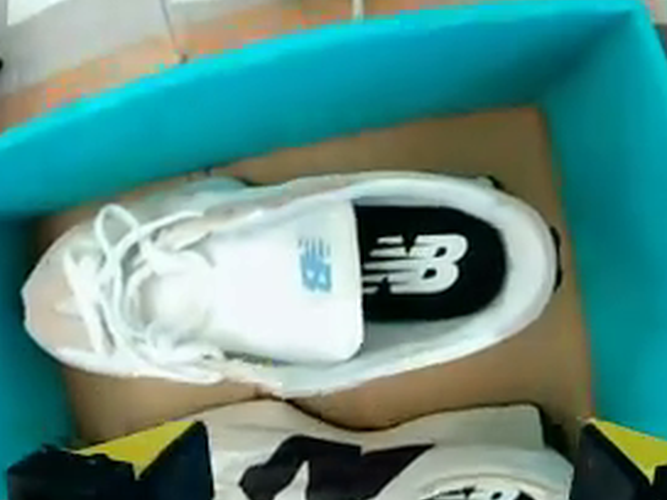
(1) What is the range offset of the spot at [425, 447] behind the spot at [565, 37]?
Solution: Roughly 2.3 inches farther from the camera.
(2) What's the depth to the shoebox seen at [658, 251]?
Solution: The camera is 7.6 inches from the shoebox seen at [658, 251].
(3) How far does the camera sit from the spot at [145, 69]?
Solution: Looks like 44.4 inches.
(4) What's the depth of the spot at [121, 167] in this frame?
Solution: The depth is 10.4 inches.
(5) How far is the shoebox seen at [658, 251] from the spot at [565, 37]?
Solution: I get 4.0 inches.
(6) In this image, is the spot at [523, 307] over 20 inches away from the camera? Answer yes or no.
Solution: No
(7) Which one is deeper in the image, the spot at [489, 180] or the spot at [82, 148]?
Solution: That would be the spot at [489, 180].
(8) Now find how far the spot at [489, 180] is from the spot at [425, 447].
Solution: The distance is about 6.1 inches.
